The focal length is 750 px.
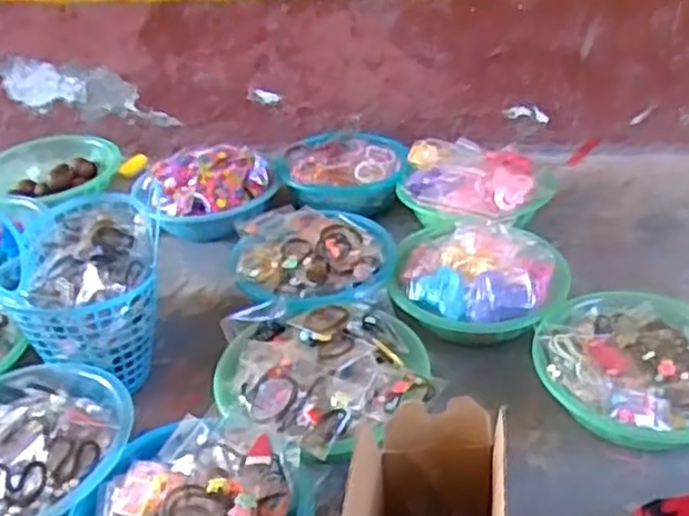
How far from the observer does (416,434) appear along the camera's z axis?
2.189 feet

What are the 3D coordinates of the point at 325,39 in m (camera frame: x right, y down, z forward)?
(-0.033, -0.379, 1.310)

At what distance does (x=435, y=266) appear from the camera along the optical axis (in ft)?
3.211

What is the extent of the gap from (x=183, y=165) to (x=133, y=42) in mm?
273

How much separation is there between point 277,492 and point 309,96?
0.834 metres

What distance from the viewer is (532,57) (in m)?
1.321

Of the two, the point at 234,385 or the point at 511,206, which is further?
the point at 511,206

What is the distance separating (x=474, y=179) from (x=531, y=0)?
1.212 feet

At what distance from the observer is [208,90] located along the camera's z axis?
1.398m

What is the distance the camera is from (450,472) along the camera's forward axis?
66.9 cm

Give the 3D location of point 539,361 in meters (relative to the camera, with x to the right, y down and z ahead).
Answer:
(0.221, 0.118, 0.847)

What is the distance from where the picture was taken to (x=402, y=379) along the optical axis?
83.9 cm

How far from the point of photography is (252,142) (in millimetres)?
1465

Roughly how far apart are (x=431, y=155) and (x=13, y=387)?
0.702m

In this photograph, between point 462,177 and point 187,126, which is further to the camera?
point 187,126

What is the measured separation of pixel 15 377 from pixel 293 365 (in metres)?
0.319

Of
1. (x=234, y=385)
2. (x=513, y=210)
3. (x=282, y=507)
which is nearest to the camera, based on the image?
(x=282, y=507)

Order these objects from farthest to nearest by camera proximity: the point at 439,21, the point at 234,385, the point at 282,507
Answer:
the point at 439,21 → the point at 234,385 → the point at 282,507

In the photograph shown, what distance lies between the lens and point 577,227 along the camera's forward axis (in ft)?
3.949

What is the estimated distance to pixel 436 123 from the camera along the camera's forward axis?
1398 mm

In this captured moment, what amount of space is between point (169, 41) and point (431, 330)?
2.451ft

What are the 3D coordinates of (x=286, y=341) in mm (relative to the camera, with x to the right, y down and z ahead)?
(-69, 100, 901)
